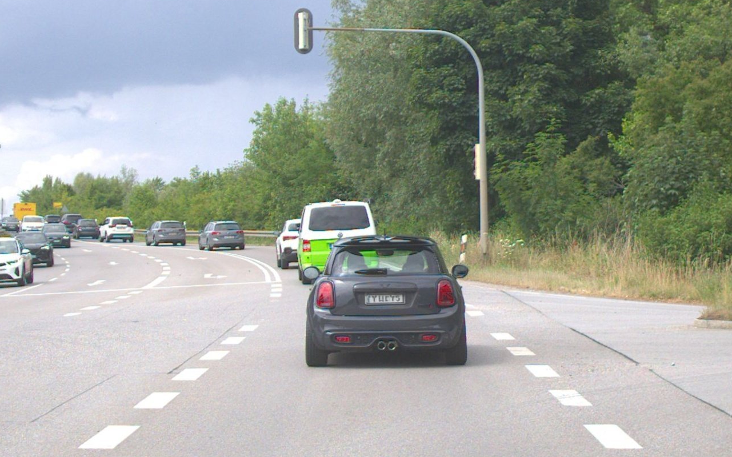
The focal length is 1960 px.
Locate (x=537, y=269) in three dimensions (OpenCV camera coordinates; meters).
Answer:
(3.79, 0.90, 43.31)

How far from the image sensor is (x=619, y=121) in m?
58.5

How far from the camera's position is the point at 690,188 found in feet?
139

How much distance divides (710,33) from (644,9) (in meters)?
2.70

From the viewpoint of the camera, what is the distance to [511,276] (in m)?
42.8

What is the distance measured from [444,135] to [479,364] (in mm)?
40529

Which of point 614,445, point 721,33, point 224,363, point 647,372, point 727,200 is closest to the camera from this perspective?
point 614,445

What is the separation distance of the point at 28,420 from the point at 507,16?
146 feet

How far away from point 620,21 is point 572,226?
554 inches

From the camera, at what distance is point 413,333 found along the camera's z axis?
1995 centimetres

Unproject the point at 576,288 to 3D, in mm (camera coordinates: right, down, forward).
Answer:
(4286, 1218, 39931)

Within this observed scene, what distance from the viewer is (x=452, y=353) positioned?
19984mm

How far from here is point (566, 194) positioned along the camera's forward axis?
47.3 metres

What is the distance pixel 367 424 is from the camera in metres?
15.3

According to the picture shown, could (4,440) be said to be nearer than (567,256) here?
Yes

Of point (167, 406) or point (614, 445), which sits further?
point (167, 406)

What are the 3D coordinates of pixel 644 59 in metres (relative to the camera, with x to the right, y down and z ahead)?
(8.29, -4.99, 58.27)

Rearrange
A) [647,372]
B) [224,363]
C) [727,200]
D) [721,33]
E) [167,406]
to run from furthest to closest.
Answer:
[721,33] → [727,200] → [224,363] → [647,372] → [167,406]

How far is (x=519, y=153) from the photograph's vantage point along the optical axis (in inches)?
2268

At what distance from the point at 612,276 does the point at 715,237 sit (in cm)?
474

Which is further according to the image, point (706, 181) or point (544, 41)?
point (544, 41)

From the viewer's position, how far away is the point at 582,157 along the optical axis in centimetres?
5253

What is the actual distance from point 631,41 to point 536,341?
3765cm
